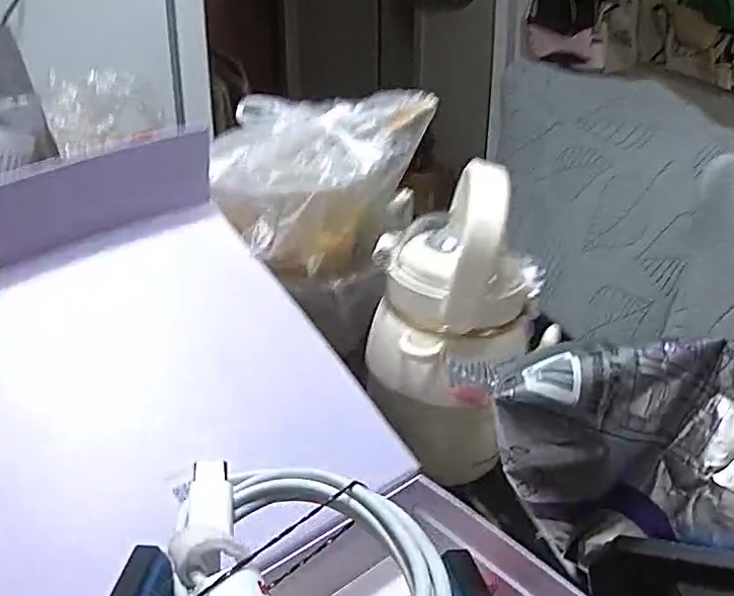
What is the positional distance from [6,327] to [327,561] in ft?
0.690

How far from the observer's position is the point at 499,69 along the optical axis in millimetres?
1848

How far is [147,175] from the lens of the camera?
0.359 metres

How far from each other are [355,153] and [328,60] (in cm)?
321.7

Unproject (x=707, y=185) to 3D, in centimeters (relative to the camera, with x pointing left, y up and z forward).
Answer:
(-30.8, 11.2, 49.9)

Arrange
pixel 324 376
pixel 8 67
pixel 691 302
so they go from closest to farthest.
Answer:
pixel 324 376 < pixel 8 67 < pixel 691 302

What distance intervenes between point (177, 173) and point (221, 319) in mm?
104

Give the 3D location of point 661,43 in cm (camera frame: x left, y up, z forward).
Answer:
(-113.2, 100.5, 204.9)

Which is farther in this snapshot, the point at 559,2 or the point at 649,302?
the point at 559,2

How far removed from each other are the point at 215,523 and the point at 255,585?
0.054 ft

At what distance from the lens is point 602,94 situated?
2.748ft

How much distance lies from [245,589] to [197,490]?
0.028 metres

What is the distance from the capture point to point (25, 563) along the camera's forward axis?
0.725ft

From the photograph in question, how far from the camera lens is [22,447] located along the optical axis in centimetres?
25.4

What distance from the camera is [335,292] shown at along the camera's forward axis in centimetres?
44.8

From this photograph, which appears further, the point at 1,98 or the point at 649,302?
the point at 649,302

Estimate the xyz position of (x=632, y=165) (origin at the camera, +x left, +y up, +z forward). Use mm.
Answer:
(-356, 187, 771)

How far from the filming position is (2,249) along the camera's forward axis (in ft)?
1.011

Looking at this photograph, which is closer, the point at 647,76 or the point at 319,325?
the point at 319,325

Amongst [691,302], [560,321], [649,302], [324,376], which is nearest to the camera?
[324,376]

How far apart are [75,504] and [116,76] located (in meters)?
0.494

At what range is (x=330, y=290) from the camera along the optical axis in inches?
17.58

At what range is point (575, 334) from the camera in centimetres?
79.8
